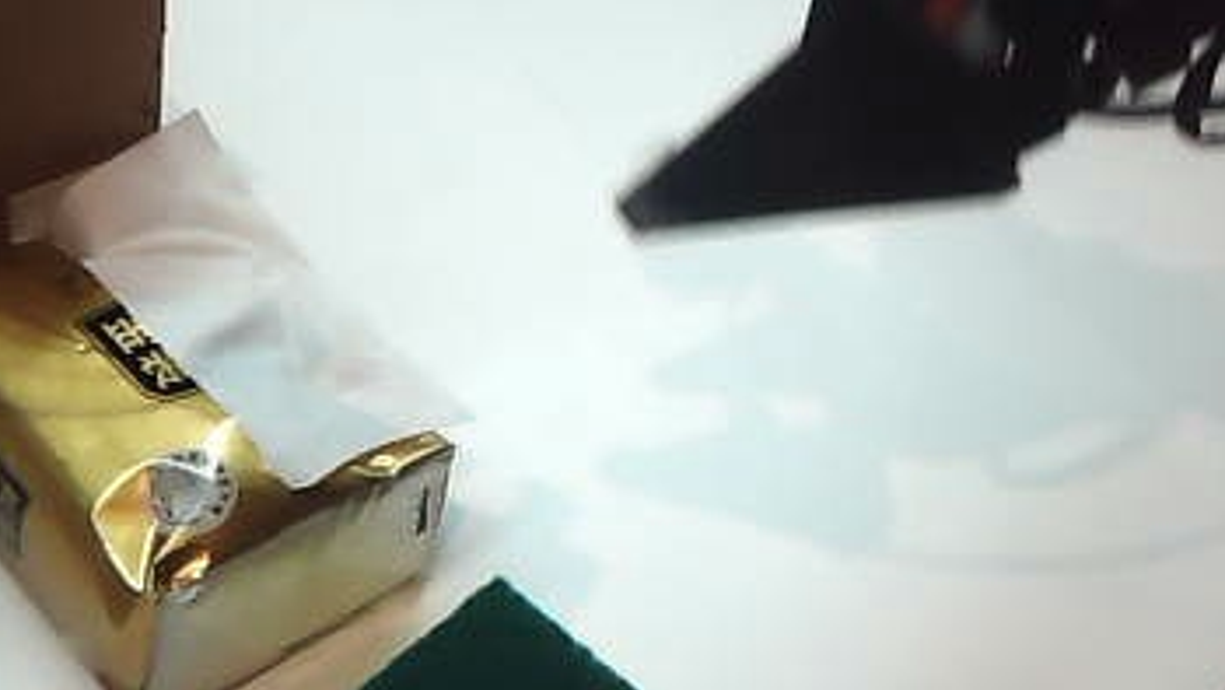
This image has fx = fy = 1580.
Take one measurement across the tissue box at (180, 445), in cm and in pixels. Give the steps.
Actual span ≈ 13.8 cm
Opposite edges: (22, 247), (328, 630)
Span in pixels = √((328 − 22)² + (630 − 247)²) = 490 px
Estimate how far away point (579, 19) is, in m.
0.72
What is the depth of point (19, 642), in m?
0.43
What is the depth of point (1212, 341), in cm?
60.8
